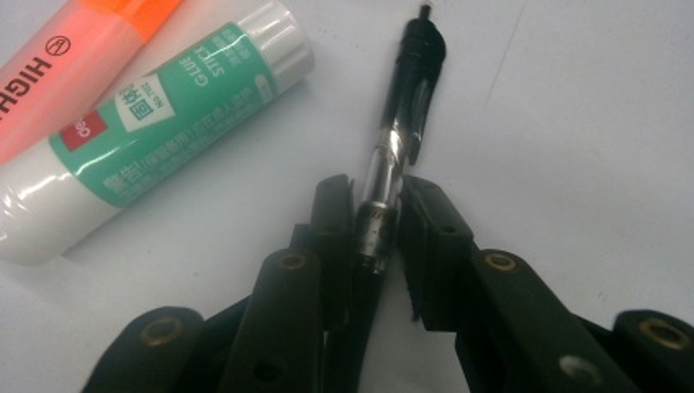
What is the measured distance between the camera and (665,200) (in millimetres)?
116

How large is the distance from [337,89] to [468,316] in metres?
0.08

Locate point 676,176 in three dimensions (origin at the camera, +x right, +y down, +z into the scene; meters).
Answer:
(0.111, -0.007, 0.118)

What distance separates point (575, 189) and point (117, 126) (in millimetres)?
136

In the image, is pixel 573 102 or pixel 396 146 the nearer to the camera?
pixel 396 146

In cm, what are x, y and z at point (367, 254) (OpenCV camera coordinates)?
(0.6, 1.4, 9.0)

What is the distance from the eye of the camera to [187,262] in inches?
4.16

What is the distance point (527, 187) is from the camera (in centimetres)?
11.5

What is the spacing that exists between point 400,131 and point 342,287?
0.05m

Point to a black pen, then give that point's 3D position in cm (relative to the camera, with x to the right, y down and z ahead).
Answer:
(398, 131), at (1.5, -1.9, 10.3)

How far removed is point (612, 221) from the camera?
0.11 meters

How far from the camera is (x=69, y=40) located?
10.7 cm

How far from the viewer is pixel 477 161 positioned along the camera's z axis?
0.12m

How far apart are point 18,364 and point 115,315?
2.7cm

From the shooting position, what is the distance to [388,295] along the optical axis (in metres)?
0.10

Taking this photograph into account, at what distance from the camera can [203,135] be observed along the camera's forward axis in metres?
0.10

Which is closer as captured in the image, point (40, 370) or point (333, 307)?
point (333, 307)
